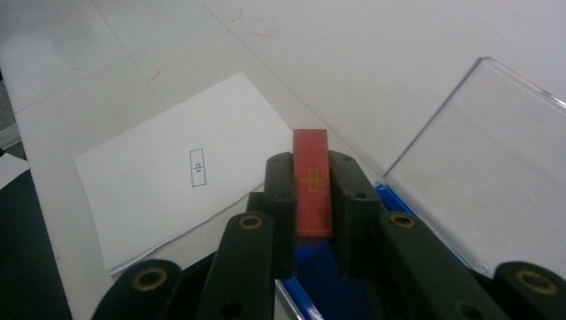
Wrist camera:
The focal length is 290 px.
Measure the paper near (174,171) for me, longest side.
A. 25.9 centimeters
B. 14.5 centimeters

B.

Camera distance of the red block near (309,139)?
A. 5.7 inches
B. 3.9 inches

B.

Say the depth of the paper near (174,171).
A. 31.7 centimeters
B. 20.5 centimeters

B.

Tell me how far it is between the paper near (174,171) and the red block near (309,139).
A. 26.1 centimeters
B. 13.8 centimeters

B.

